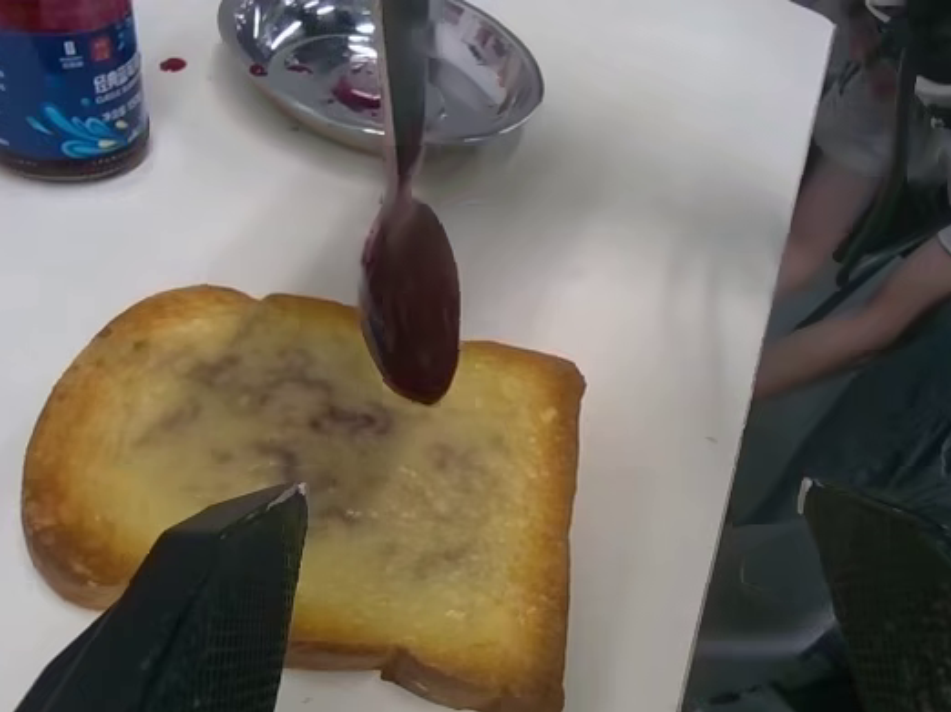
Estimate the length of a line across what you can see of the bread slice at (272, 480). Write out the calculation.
Physical span: about 13.9 cm
Edges: (36, 422), (567, 553)
Apparent span = sqrt((567 - 36)^2 + (553 - 422)^2) = 547 px
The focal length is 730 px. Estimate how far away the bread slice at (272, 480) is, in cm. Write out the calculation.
Distance from the camera = focal length * physical span / apparent span = 730 * 13.9 / 547 = 18.6 cm
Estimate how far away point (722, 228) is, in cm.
33.6
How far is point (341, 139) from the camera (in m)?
0.295
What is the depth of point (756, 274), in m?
0.322
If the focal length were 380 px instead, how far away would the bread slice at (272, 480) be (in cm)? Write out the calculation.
Distance from the camera = focal length * physical span / apparent span = 380 * 13.9 / 547 = 9.7 cm
